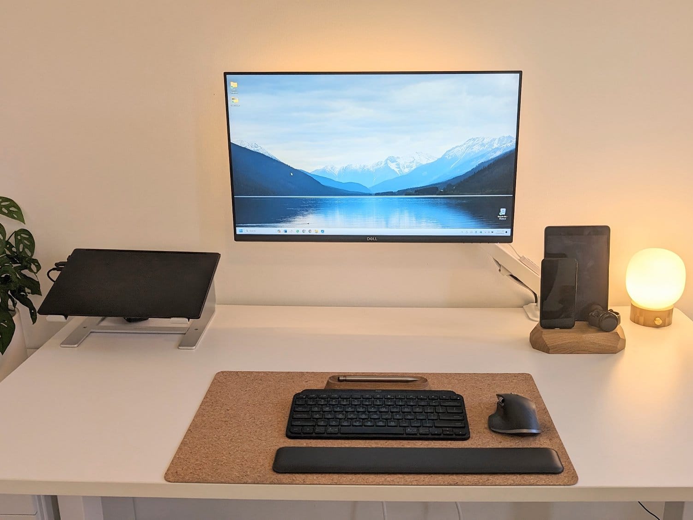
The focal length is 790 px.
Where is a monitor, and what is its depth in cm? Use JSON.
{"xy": [372, 156], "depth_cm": 156.8}
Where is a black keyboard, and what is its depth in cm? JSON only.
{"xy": [376, 415], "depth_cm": 128.1}
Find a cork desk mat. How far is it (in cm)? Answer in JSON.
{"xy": [264, 416], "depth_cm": 129.9}
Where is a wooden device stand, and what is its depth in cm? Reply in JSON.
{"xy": [577, 339], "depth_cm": 151.6}
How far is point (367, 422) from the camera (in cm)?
126.6
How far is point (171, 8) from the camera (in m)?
1.639
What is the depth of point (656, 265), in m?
1.620
